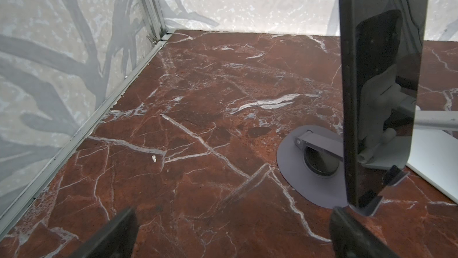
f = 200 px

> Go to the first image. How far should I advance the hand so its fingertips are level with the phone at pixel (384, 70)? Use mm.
47 millimeters
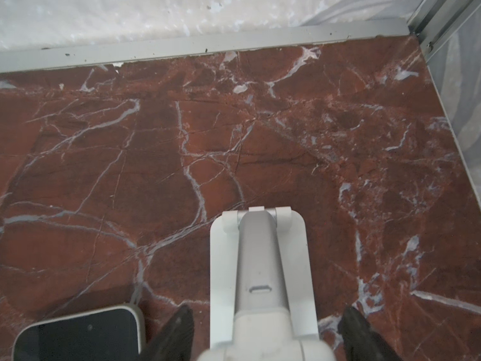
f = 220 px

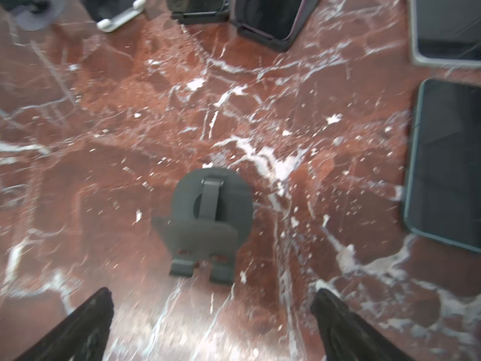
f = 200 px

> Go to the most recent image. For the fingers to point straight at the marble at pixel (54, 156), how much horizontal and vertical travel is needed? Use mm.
183 millimeters left / 3 millimeters up
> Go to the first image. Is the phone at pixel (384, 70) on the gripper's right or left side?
right
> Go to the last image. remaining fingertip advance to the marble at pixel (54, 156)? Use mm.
170 millimeters
